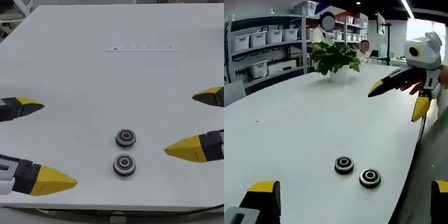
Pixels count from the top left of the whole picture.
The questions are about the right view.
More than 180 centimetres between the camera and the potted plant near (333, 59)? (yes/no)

No.

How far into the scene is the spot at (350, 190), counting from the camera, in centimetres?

Roughly 23.2 centimetres.

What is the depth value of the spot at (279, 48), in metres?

Roughly 2.520 metres.

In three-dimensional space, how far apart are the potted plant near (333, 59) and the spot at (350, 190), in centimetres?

Roughly 81.0 centimetres.

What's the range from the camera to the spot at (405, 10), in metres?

Roughly 3.423 metres.

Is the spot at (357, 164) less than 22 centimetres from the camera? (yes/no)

No.

